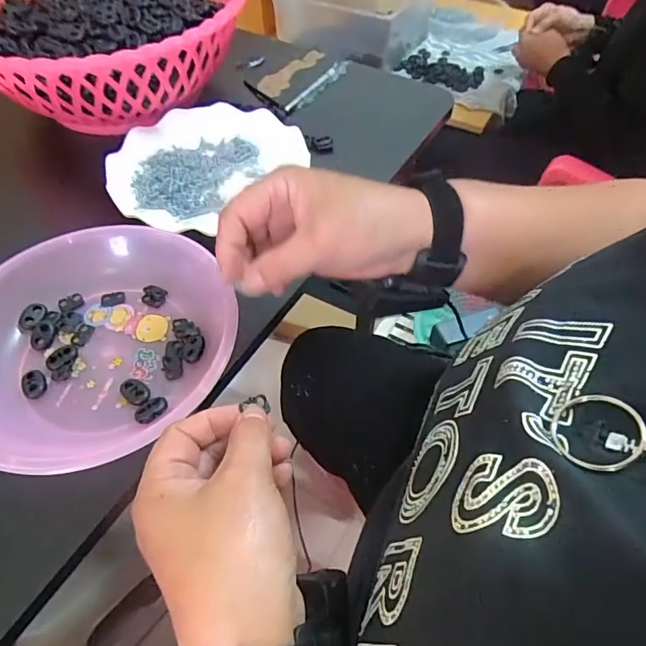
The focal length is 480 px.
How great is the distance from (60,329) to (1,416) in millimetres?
74

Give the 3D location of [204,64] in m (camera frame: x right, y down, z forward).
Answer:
(-0.118, -0.258, 0.475)

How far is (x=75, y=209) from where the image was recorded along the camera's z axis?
0.708m

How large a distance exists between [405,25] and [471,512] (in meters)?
1.159

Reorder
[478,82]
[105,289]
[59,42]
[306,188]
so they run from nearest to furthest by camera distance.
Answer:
[306,188] < [105,289] < [59,42] < [478,82]

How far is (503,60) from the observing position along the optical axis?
3.529 feet

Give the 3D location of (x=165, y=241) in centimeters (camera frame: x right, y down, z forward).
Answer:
(-12.3, -6.4, 37.1)

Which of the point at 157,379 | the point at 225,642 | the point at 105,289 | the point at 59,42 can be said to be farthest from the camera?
the point at 59,42

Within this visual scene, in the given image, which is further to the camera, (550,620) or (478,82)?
(478,82)

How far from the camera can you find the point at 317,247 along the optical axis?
0.269 metres

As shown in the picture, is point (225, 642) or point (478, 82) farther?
point (478, 82)

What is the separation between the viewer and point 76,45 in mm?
426

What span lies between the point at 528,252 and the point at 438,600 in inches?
8.81

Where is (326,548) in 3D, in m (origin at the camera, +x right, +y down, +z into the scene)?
(0.006, 0.433, 0.913)

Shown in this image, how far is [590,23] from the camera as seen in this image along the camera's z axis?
0.937 m

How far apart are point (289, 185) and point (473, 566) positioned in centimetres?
21.4

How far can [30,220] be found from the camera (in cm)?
70.0

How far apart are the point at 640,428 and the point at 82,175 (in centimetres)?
70.8

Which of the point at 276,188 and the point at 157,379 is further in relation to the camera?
the point at 157,379

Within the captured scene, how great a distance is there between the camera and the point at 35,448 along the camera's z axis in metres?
0.287

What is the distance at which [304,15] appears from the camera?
3.418 ft

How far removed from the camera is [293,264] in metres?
0.275

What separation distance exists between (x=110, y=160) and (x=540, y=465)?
1.436ft
